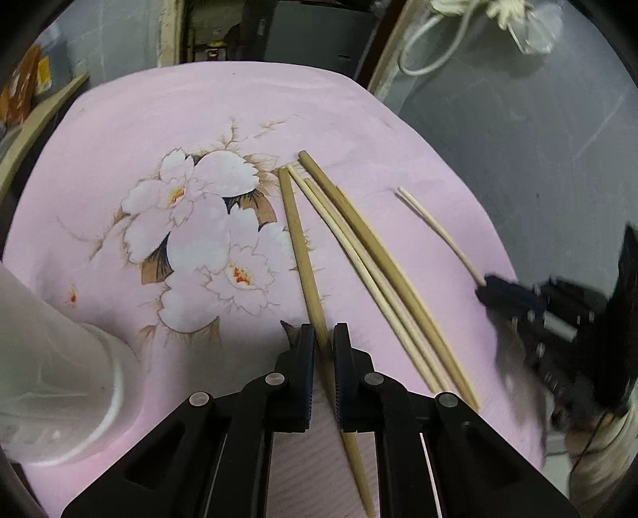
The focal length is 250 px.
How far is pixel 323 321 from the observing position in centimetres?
12.8

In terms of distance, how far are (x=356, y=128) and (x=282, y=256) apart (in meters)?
0.177

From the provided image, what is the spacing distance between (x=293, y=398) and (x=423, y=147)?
285mm

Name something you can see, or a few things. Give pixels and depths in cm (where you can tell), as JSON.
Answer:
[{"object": "printed white flower", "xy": [207, 231], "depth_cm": 13.1}, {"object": "white container", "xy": [52, 358]}, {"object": "dark bamboo chopstick", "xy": [299, 255], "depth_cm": 14.3}]

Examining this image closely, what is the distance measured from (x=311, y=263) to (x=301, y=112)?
0.578 ft

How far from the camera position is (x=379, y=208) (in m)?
0.177

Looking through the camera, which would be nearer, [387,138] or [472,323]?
[472,323]

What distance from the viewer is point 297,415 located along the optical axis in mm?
68

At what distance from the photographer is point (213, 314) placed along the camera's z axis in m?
0.112

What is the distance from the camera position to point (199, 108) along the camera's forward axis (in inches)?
7.10

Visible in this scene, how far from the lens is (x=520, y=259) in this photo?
55.1 centimetres

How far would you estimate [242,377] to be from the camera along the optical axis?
10.3 centimetres

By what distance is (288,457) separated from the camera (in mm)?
90

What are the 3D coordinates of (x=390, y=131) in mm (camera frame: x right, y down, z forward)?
(80, -157, 240)

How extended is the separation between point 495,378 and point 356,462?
4.88 inches

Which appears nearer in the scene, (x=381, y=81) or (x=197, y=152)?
(x=197, y=152)

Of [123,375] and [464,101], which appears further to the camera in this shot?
[464,101]

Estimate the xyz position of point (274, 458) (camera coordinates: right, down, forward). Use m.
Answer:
(-0.021, 0.089, 0.088)
